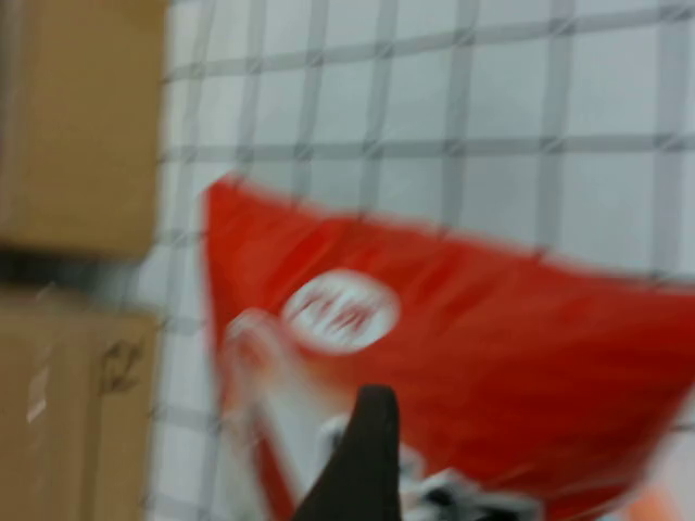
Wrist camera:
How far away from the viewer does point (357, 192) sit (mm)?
374 mm from the camera.
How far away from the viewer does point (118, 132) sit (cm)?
45.2 cm, roughly.
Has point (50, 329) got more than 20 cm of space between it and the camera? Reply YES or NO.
YES
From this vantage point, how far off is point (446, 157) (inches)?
I'd say 13.6 in.
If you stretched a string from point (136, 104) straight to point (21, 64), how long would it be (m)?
Roughly 0.082 m in a straight line.
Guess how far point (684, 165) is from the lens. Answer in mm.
277 mm or so.
